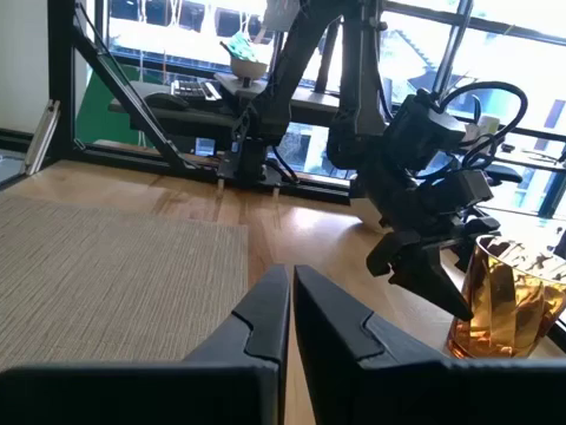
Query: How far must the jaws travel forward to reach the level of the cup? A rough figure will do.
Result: 19 cm
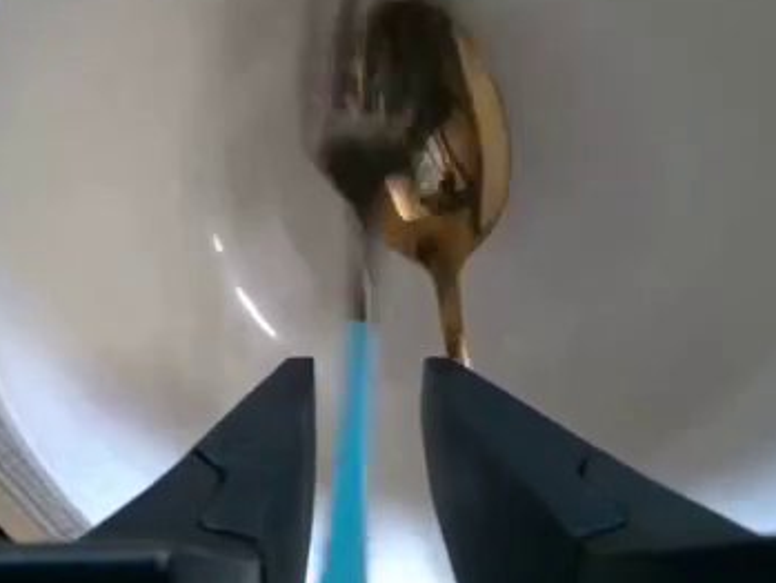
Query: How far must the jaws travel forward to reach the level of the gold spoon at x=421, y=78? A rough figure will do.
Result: 5 cm
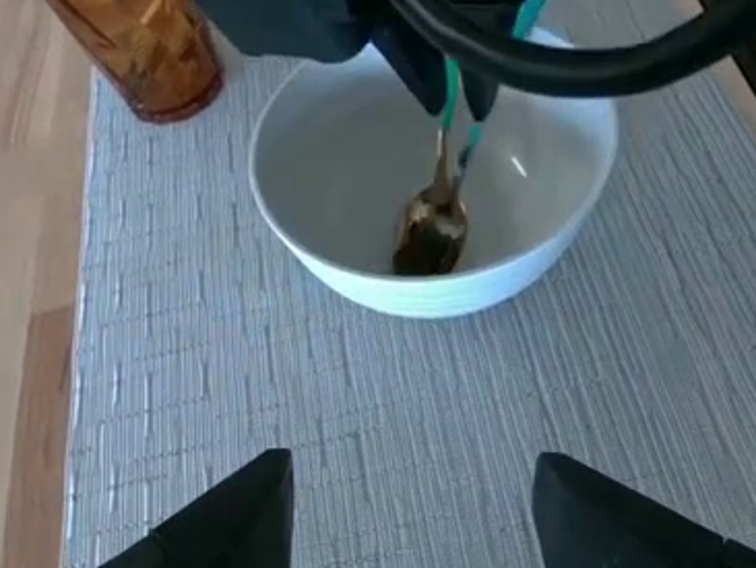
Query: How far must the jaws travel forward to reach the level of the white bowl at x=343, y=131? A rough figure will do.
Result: 25 cm
